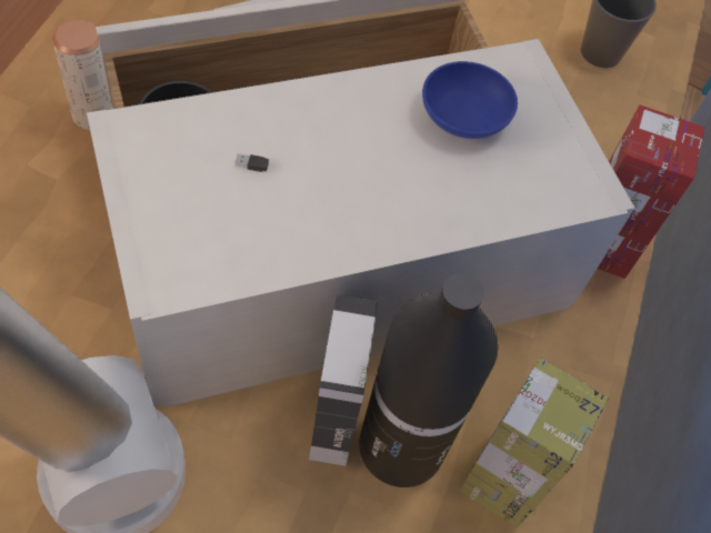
Query: Between the USB stick at x=252, y=162 and the can at x=81, y=69, which is nearer the lens?
Result: Should be the USB stick.
Query: Between the box at x=650, y=179 and the spot at pixel x=702, y=43, which is nearer the lens?
Result: Should be the box at x=650, y=179.
Query: Between the spot at pixel x=58, y=488 and the spot at pixel x=647, y=12, which is nearer the lens?
Result: Should be the spot at pixel x=58, y=488.
Query: Between the spot at pixel x=361, y=251 and the spot at pixel x=704, y=298, which is nearer the lens?
Result: Should be the spot at pixel x=361, y=251.
Query: Between the spot at pixel x=230, y=259 and the spot at pixel x=251, y=410, which is nearer the lens?
Result: Should be the spot at pixel x=230, y=259.
Query: If you stretched a string from the USB stick at x=252, y=162 straight to the box at x=650, y=179, how long would it be? Use m. Roughly is fine.
Result: Roughly 0.40 m.
